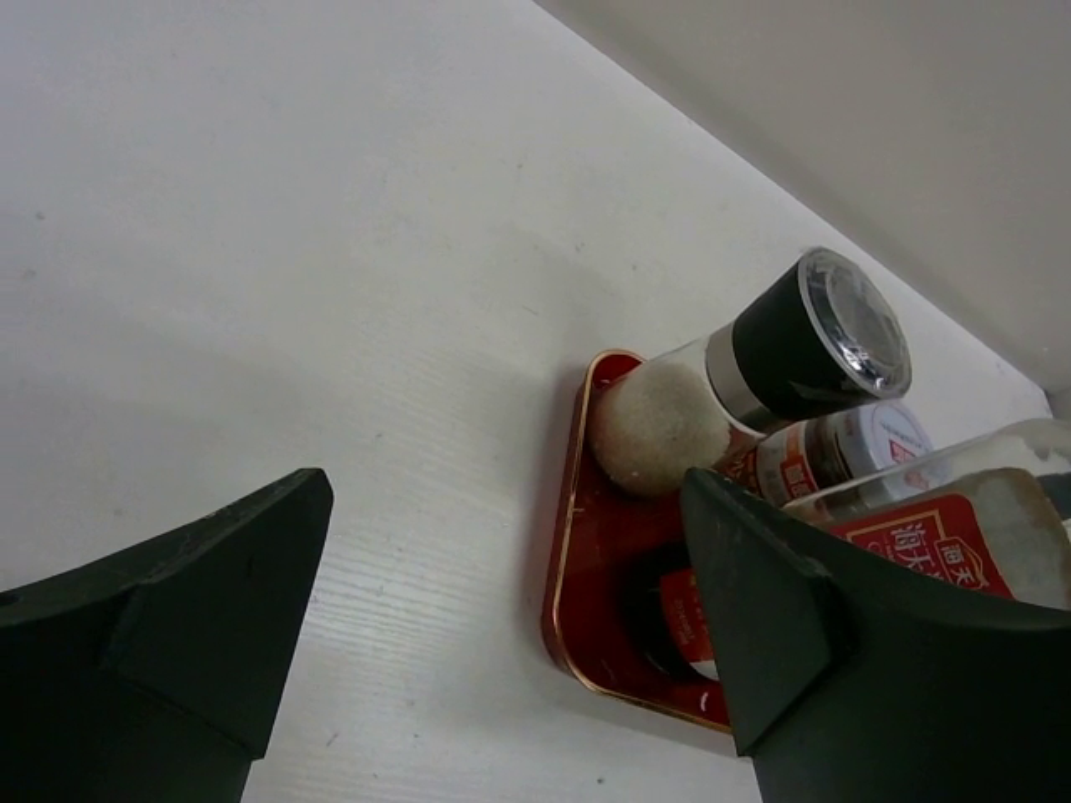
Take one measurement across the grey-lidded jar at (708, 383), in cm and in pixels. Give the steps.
Physical size: about 13.7 cm
Opposite edges: (587, 434), (889, 309)
Apparent size = sqrt((889 - 587)^2 + (434 - 309)^2) = 327 px
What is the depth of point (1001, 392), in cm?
68.2
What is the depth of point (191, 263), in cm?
24.9
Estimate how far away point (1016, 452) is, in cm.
18.5
